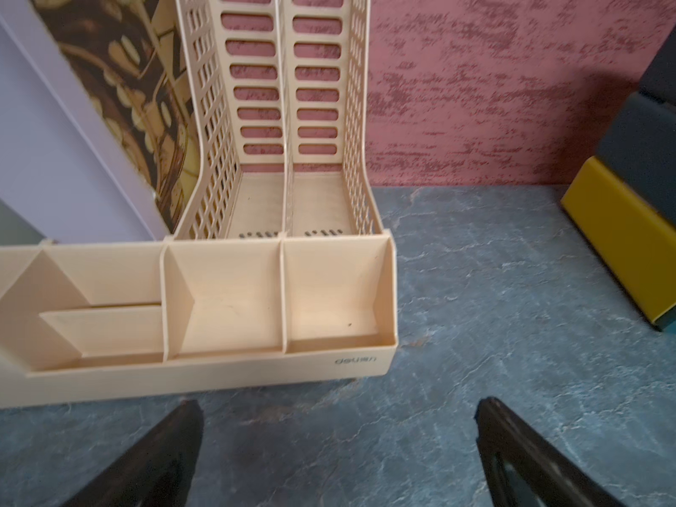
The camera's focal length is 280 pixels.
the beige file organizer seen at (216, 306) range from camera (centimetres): 23.9
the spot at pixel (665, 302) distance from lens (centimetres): 27.2
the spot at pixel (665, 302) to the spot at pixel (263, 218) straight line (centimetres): 43.3
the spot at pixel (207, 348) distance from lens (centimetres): 21.5
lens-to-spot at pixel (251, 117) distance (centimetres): 39.1
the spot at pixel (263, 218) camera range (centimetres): 37.2
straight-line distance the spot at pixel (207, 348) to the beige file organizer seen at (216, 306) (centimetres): 3.5
